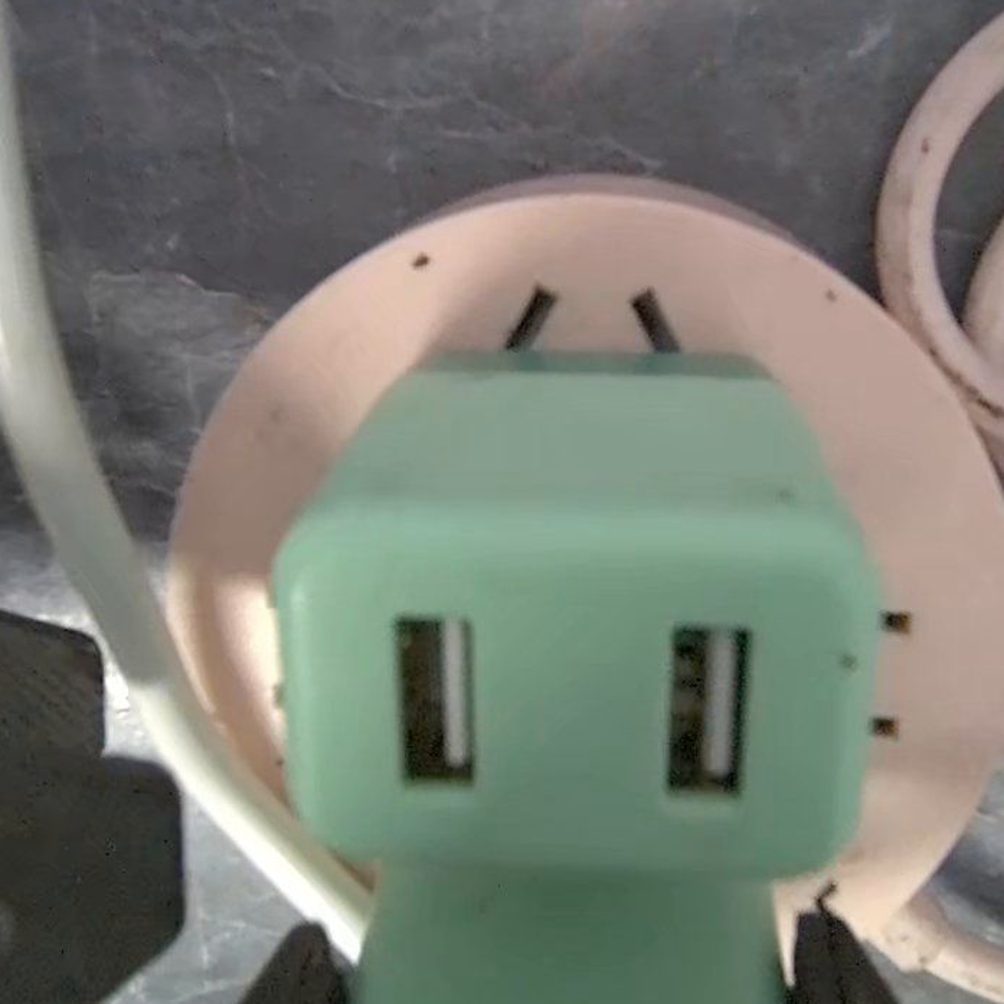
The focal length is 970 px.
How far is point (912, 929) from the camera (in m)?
0.146
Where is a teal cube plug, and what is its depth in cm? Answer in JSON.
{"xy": [614, 653], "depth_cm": 6.5}
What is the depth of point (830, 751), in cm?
6.6
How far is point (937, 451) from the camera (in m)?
0.104
